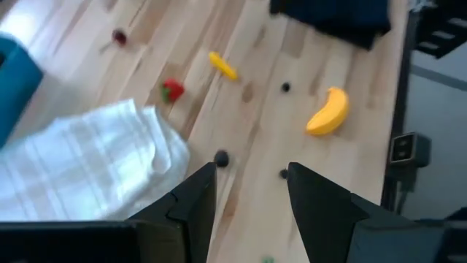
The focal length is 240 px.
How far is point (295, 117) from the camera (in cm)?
39.8
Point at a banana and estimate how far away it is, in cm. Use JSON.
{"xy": [328, 117], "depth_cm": 36.8}
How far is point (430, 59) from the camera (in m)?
1.567
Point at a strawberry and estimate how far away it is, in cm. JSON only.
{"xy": [172, 88], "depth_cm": 36.6}
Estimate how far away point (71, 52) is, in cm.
40.1
